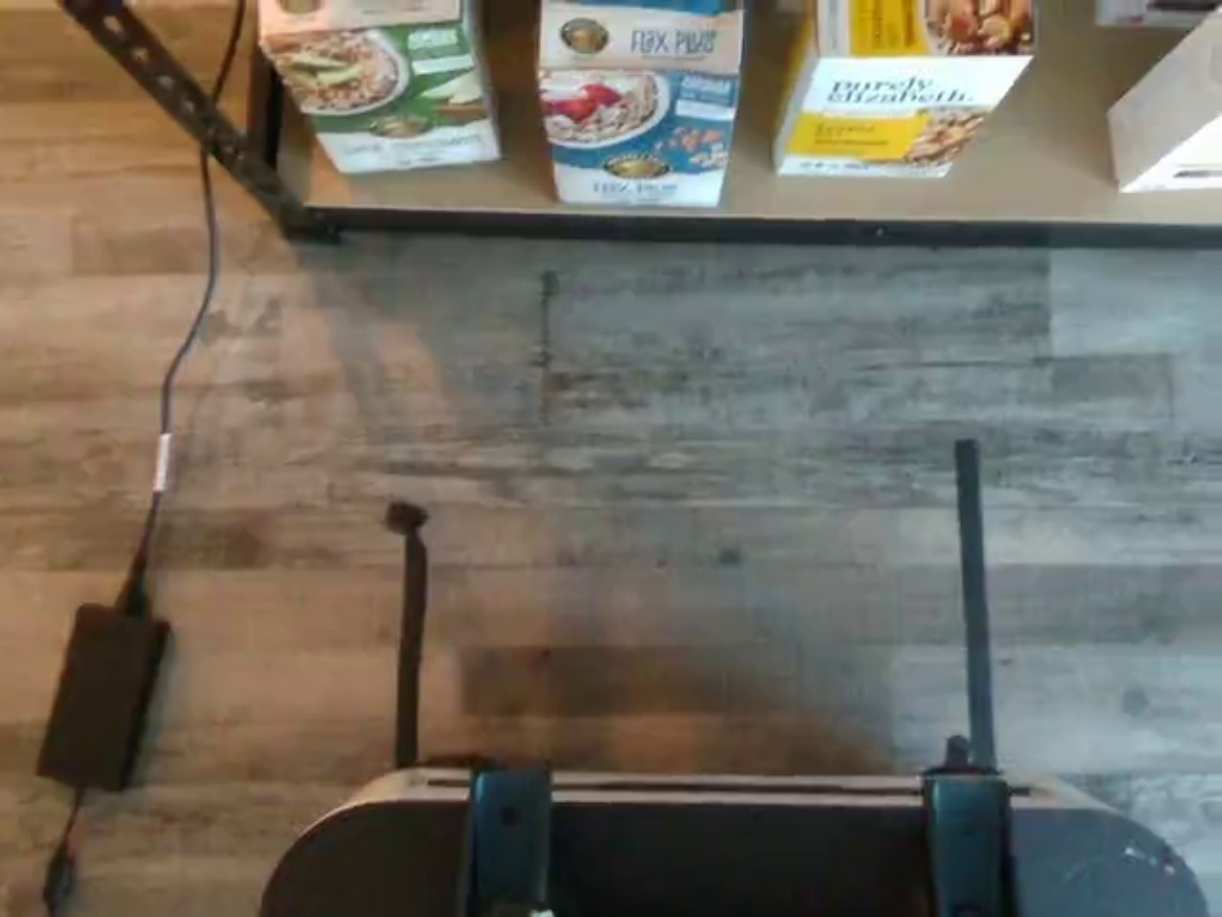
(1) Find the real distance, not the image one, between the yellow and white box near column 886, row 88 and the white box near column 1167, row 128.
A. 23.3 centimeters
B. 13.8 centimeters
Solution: A
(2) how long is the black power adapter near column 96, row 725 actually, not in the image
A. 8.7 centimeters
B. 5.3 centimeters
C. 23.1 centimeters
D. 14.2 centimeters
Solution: D
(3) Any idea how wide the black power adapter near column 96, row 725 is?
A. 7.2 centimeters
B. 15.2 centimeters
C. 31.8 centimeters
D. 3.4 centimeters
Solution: A
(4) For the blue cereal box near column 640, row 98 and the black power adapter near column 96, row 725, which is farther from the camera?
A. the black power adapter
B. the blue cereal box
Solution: A
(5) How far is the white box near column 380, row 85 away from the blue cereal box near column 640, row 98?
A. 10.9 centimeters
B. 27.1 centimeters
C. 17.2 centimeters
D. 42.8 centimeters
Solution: C
